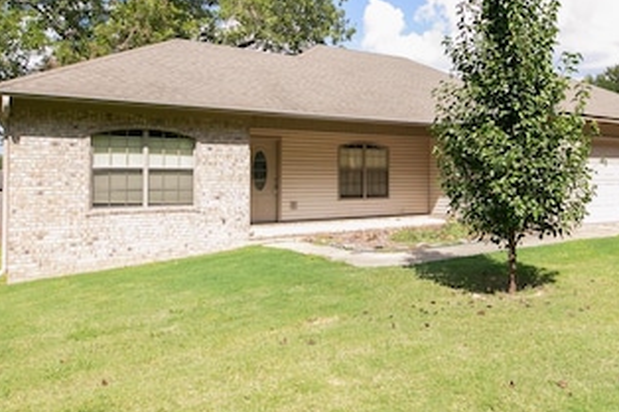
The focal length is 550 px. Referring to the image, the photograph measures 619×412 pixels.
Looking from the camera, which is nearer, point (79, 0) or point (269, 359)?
point (269, 359)

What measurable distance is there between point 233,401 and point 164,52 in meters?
11.2

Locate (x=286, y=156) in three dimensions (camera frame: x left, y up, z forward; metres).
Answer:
(0.50, 1.30, 14.15)

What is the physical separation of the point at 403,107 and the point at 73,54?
1510 centimetres

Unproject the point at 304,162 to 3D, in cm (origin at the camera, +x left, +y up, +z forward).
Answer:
(5, 116, 1436)

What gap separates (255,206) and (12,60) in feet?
47.4

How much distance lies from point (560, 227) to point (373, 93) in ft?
28.9

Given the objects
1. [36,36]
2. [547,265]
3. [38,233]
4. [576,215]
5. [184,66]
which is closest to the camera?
[576,215]

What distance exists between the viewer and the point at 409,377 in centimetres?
462

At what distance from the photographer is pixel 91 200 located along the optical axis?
11022 mm

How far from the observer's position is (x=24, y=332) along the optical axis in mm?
6932

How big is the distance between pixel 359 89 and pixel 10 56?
15.2 metres

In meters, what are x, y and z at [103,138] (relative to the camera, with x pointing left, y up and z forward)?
(3.87, 1.33, 11.04)

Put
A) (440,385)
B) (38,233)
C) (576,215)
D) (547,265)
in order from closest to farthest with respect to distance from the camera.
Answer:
(440,385), (576,215), (547,265), (38,233)

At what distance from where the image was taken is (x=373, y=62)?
17728 mm

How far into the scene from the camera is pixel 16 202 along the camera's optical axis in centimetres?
1055

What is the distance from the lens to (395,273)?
8.54 meters

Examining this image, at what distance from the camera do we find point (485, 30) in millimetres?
6995

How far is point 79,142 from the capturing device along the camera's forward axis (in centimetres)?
1080

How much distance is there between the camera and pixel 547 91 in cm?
663

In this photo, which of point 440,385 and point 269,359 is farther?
point 269,359

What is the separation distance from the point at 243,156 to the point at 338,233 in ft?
9.60

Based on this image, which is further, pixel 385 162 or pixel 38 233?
pixel 385 162
